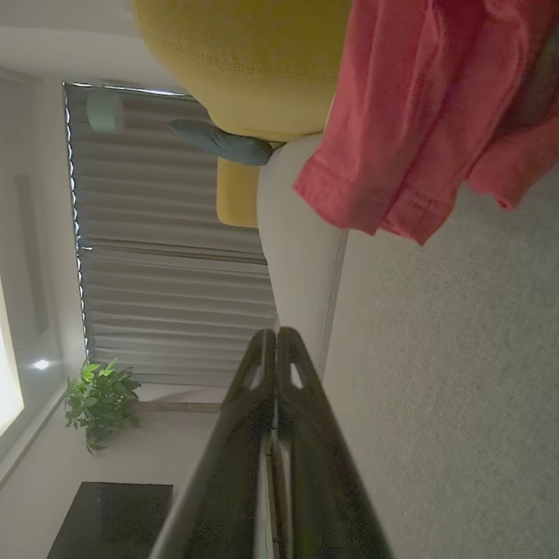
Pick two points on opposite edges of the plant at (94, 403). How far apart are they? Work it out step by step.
Physical span ≈ 71.2 cm
Opposite edges: (66, 424), (130, 379)
Apparent span = sqrt((130 - 66)^2 + (424 - 379)^2) = 78 px
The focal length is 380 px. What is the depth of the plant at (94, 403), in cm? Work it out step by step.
Depth = focal length * physical span / apparent span = 380 * 71.2 / 78 = 346.9 cm
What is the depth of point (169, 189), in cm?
369.6
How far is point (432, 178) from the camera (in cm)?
13.9
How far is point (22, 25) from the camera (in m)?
1.520
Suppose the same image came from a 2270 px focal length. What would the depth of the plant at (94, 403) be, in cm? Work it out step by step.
Depth = focal length * physical span / apparent span = 2270 * 71.2 / 78 = 2072.1 cm
